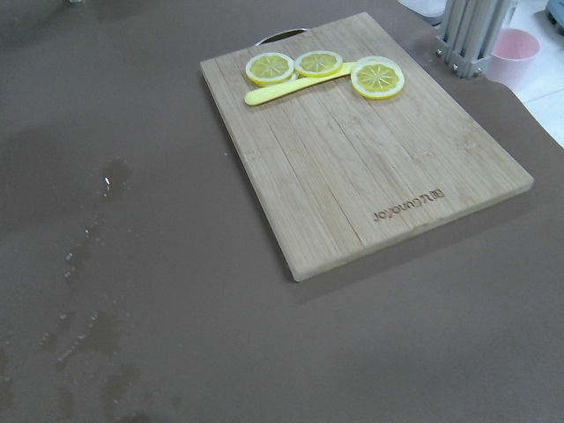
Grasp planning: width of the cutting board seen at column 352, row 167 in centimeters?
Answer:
I'd put it at 23.9 centimeters.
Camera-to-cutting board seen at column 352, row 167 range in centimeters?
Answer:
40.1 centimeters.
